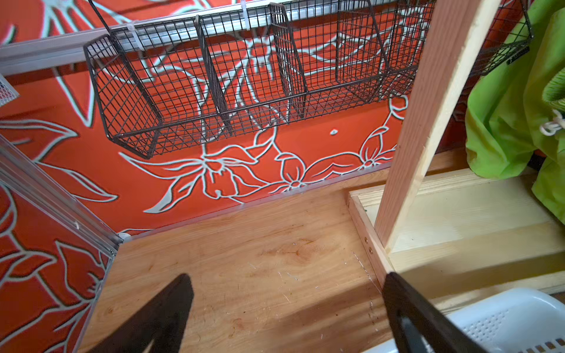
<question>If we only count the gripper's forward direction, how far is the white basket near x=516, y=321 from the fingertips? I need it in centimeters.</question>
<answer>about 8.6 centimeters</answer>
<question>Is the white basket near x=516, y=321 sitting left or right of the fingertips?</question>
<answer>right</answer>
